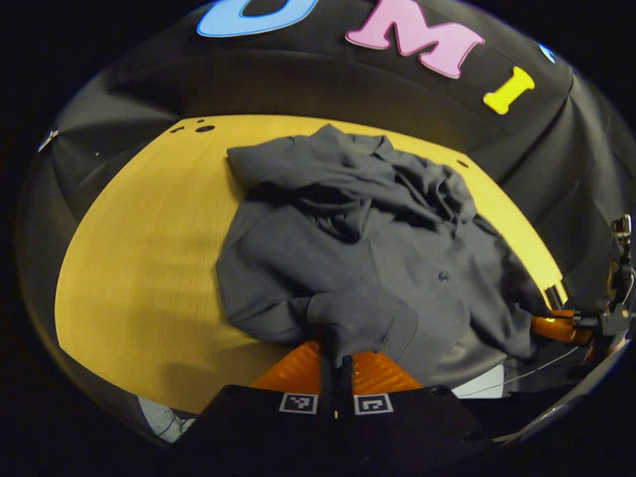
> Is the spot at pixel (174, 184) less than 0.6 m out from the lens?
Yes
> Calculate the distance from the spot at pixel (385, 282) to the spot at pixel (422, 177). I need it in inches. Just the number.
8.1
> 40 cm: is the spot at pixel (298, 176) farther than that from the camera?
No
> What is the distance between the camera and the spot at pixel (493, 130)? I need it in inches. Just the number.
20.3
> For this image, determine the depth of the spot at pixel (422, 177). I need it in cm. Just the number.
29.9
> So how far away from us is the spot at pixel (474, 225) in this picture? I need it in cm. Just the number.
33.7
